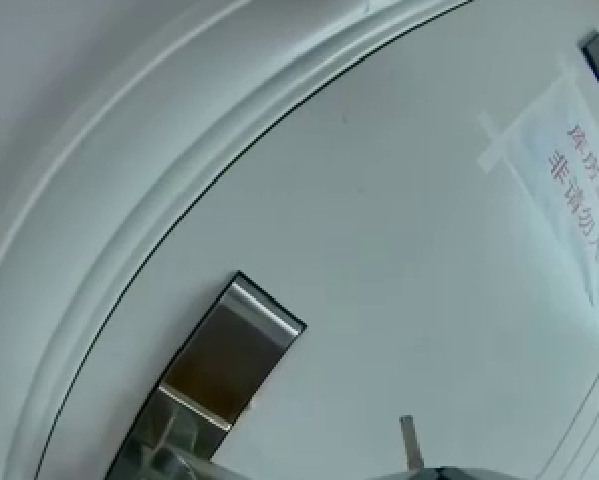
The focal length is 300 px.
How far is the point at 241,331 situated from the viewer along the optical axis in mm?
243

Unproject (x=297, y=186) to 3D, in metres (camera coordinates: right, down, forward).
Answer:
(-0.002, -0.044, 0.266)

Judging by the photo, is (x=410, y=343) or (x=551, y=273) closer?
(x=410, y=343)

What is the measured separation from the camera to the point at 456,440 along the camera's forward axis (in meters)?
0.264

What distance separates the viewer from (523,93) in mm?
313

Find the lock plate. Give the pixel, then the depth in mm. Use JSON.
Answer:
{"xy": [190, 416], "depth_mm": 229}

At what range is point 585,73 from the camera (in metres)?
0.342

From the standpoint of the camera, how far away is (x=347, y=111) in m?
0.278

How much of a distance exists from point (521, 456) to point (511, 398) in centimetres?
11.4

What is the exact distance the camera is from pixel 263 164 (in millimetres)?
264

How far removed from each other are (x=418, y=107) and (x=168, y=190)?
231mm

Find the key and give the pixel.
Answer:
[410, 442]

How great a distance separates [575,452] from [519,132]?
0.546m

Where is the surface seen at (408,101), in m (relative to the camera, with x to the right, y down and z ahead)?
(0.096, -0.140, 0.288)

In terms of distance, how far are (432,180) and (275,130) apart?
0.490 feet

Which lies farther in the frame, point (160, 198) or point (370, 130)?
point (370, 130)

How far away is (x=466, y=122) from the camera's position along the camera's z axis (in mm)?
297

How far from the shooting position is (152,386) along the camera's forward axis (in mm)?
235

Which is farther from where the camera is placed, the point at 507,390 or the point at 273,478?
the point at 507,390
